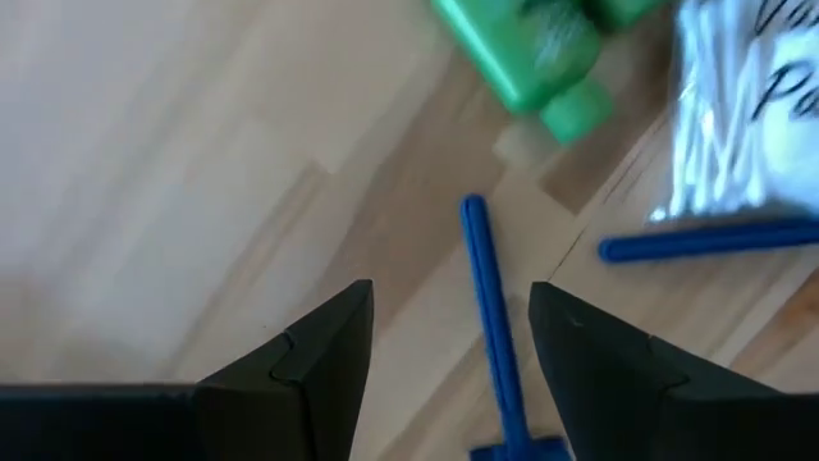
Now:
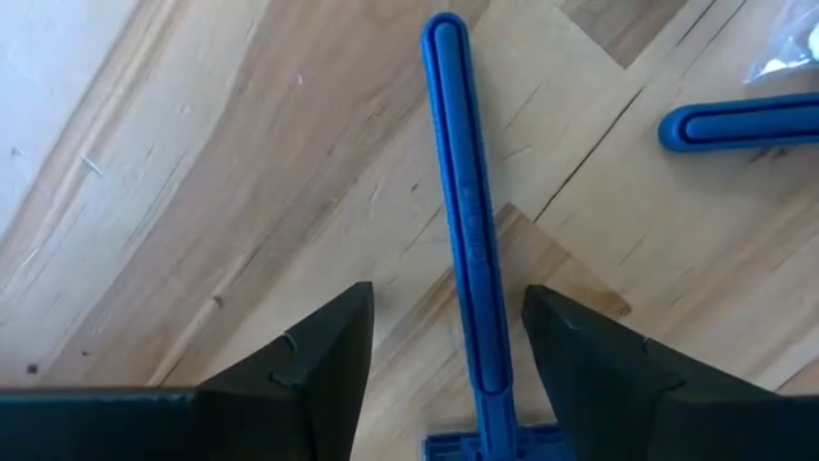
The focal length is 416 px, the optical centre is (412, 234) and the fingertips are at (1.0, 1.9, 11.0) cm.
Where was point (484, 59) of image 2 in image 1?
[496, 216]
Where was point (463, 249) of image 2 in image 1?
[488, 313]
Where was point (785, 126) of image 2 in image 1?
[666, 248]
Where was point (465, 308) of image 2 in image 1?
[491, 349]
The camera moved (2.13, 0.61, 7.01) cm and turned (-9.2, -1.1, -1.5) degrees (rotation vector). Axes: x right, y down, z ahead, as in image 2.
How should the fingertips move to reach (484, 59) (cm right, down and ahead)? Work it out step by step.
Match in image 1: (496, 216)
Lens distortion: small
Without the rotation = (496, 216) rotated by (9.2, 1.1, 1.5) degrees = (507, 150)
Shift in y = 150 − 59 = 91 px
Pixels from centre = 150 − 234 = -84 px
Depth = (focal length × move down − pixels from centre × move ahead) ÷ shift = (416 × 0.61 − (-84) × 7.01) ÷ 91 = (253.76 − (-588.84)) ÷ 91 = 842.6 ÷ 91 = 9.3 cm
Right of the camera = (x − centre x) × depth ÷ focal length = (484 − 412) × 9.3 ÷ 416 = 1.6 cm
Down from the camera = (y − centre y) × depth ÷ focal length = (59 − 234) × 9.3 ÷ 416 = -3.9 cm
From the fingertips = (right, down, depth) − fingertips = (1.6, -3.9, 9.3) − (1.0, 1.9, 11.0) = (0.6, -5.8, -1.7) cm
Between the fingers? no
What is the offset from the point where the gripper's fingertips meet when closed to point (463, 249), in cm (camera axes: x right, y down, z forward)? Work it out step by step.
Match in image 1: (488, 313)
Lens distortion: small
Without the rotation = (488, 313) rotated by (9.2, 1.1, 1.5) degrees = (494, 247)
Shift in x = 494 − 463 = 31 px
Pixels from centre = 494 − 412 = 82 px
Depth = (focal length × move right − pixels from centre × move ahead) ÷ shift = (416 × 2.13 − 82 × 7.01) ÷ 31 = (886.08 − 574.82) ÷ 31 = 311.26 ÷ 31 = 10.0 cm
Right of the camera = (x − centre x) × depth ÷ focal length = (463 − 412) × 10.0 ÷ 416 = 1.2 cm
Down from the camera = (y − centre y) × depth ÷ focal length = (249 − 234) × 10.0 ÷ 416 = 0.4 cm
From the fingertips = (right, down, depth) − fingertips = (1.2, 0.4, 10.0) − (1.0, 1.9, 11.0) = (0.2, -1.5, -1.0) cm
Between the fingers? maybe
